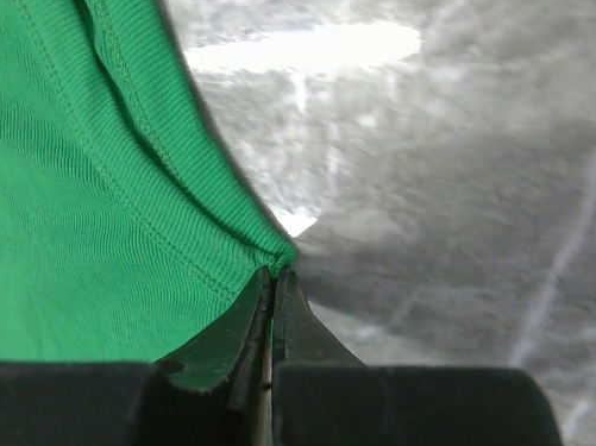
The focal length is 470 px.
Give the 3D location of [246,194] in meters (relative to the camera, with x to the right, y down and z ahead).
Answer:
(-0.016, -0.009, 0.147)

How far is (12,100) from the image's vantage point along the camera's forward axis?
188mm

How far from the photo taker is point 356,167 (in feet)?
0.423

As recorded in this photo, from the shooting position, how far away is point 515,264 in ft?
0.396

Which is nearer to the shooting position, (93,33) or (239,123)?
(239,123)

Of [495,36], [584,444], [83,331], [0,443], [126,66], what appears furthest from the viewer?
[83,331]

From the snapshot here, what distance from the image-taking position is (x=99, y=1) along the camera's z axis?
0.148m

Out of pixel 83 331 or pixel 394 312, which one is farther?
pixel 83 331

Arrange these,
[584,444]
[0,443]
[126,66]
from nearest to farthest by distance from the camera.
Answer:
[0,443] < [584,444] < [126,66]

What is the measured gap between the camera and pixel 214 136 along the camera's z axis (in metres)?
0.144

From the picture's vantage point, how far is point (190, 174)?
0.157m

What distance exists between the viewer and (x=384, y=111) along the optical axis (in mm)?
120

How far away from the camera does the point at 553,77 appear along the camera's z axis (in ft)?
0.338

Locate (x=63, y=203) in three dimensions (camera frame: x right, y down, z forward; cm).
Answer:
(-9.9, -0.8, 19.6)

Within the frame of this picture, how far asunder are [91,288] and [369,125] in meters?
0.150

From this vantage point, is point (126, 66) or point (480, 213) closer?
point (480, 213)

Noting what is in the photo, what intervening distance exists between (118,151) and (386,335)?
0.114m

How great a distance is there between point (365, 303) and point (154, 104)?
9.4cm

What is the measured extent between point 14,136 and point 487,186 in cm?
18.4

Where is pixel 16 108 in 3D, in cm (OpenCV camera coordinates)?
(-11.5, -4.7, 18.8)

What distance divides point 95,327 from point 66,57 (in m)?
0.119

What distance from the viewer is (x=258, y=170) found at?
0.142 metres

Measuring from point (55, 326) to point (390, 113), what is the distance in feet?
0.650
